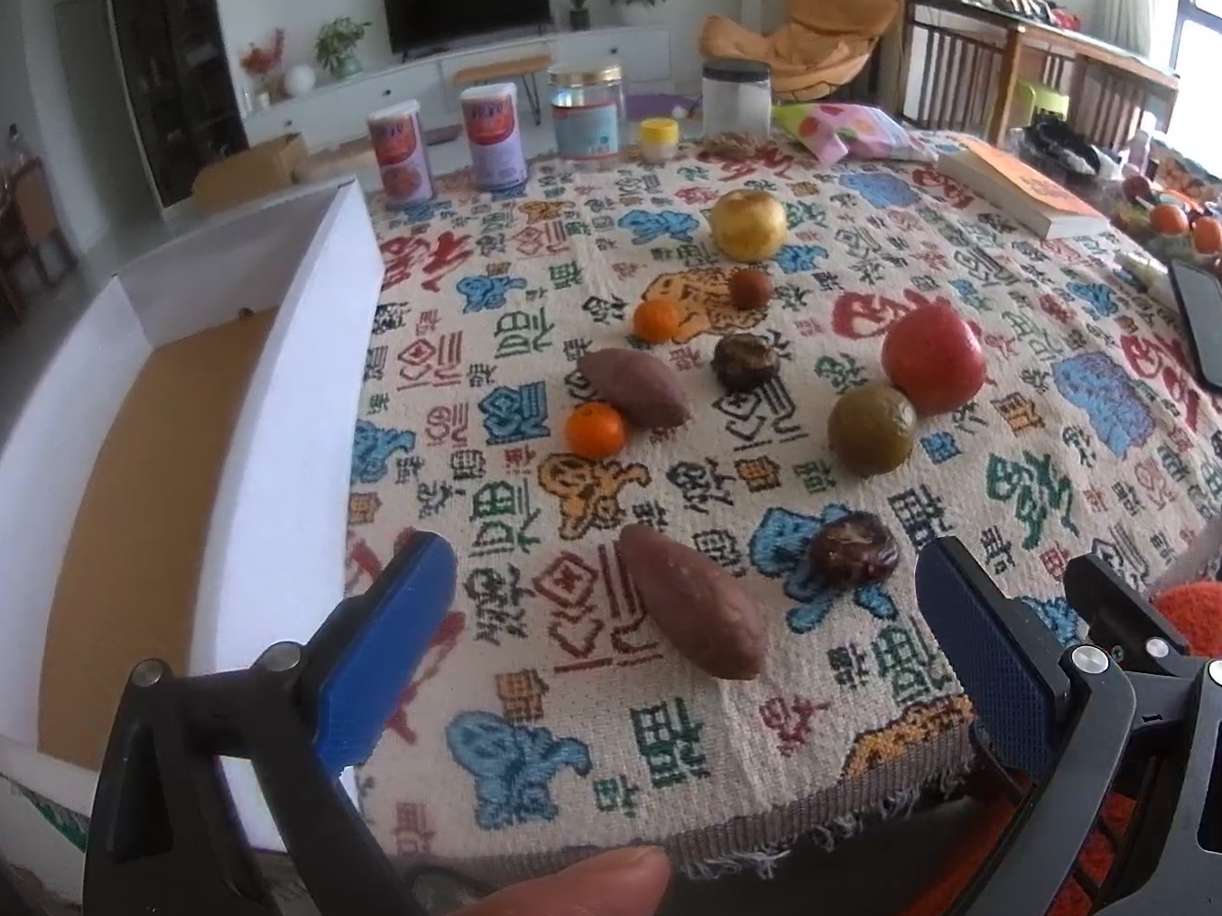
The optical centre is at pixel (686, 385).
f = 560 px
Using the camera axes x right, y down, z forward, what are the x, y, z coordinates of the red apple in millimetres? (145, -10, 297)
